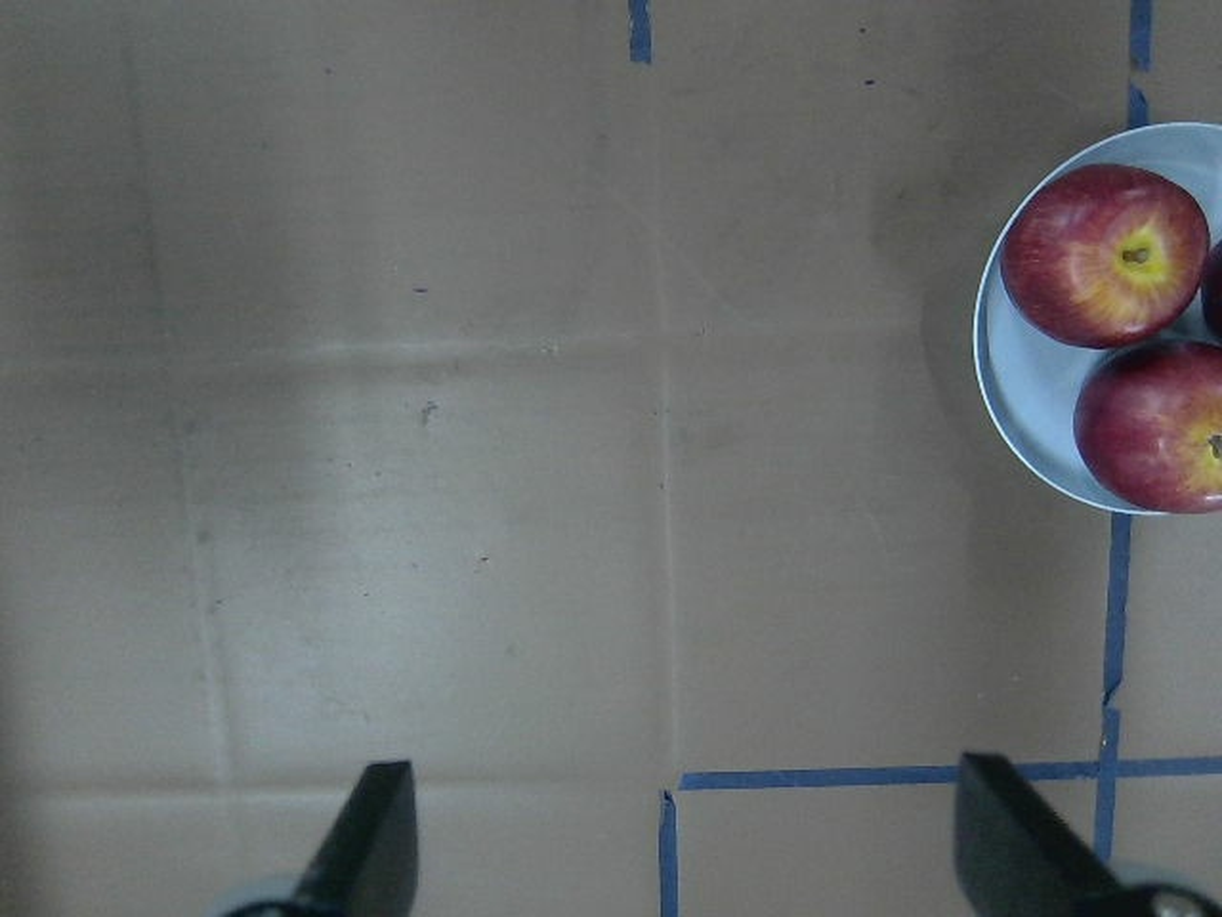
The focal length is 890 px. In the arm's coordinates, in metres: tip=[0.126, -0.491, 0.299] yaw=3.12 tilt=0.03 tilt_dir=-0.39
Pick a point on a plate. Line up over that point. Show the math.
Plate: at (1020, 400)
Going straight down, the gripper lands at: (658, 518)
Error right in the picture ≈ 0.177 m
Error up in the picture ≈ 0.058 m
Picture right, in the arm's axes = (cos(yaw), sin(yaw)) = (cos(3.12), sin(3.12)) = (-1.000, 0.022)
Picture up, in the arm's axes = (-sin(yaw), cos(yaw)) = (-0.022, -1.000)
Move = error right × picture right + error up × picture up = 0.177 × (-1.000, 0.022) + 0.058 × (-0.022, -1.000) = (-0.178, -0.054) m
Goal = tip + move = (0.126, -0.491) + (-0.178, -0.054) = (-0.052, -0.545) m
Length of the move = √((-0.178)² + (-0.054)²) = 0.186 m
Lined up already (within 0.02 m)? 0.186 ≥ 0.02, so no
